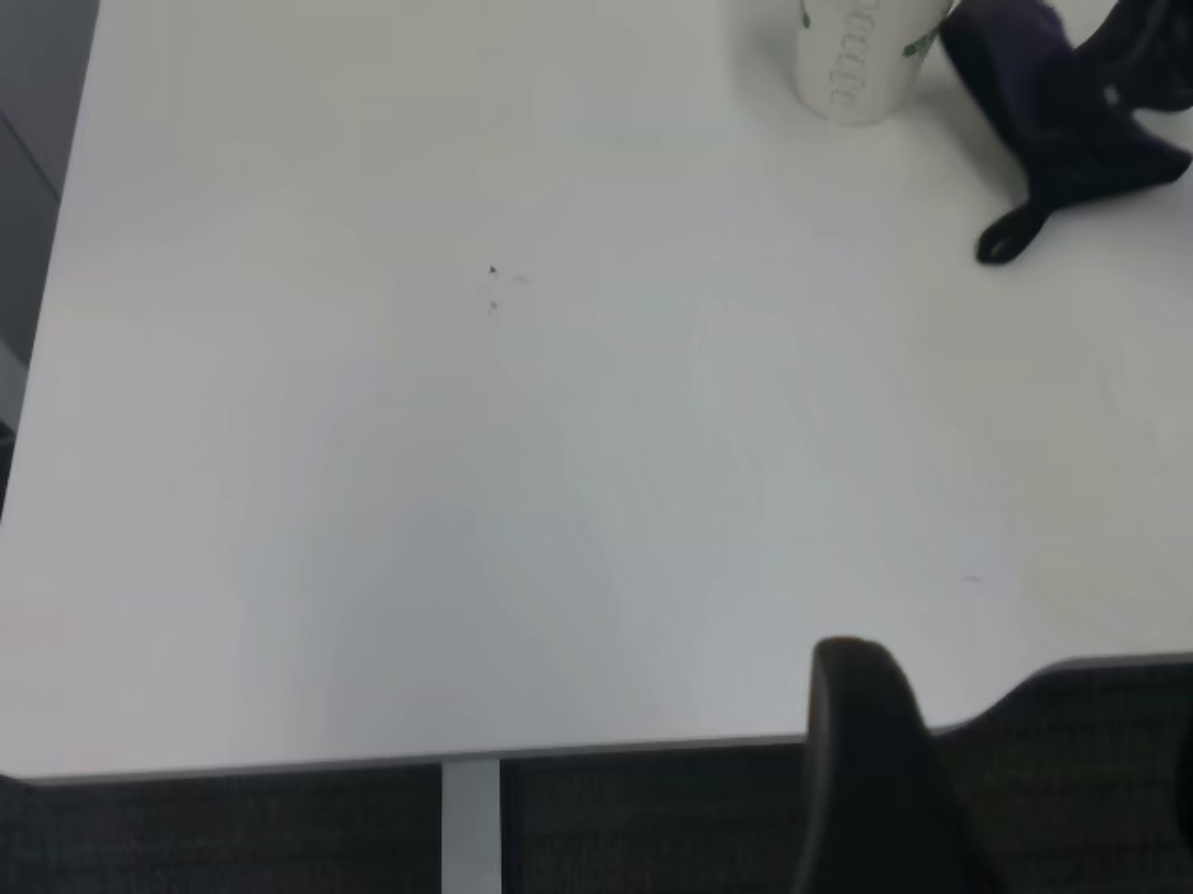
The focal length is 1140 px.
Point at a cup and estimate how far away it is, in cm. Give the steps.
Pixel: (860, 47)
Endpoints: (796, 61), (921, 61)
Apparent span = 921 − 796 = 125 px
Actual span ≈ 6.2 cm
Distance from the camera = focal length × actual span ÷ apparent span = 1140 × 6.2 ÷ 125 = 56.5 cm
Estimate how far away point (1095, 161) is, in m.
0.53
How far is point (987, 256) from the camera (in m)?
0.56
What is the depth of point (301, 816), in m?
1.25
